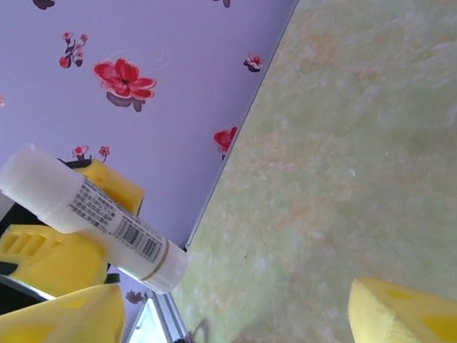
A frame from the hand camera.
Operator: which way should the gripper go, right or left, to line up with the white glue stick located at (32, 179)?
Robot: Left.
Operator: Determine whether the barcode located at (145, 246) must be displaced right or left in the image frame to align with the gripper.
Robot: Right.
Operator: Up or down in the image: which way must the barcode located at (145, 246) move to reach the white glue stick located at (32, 179)?
Robot: Up.
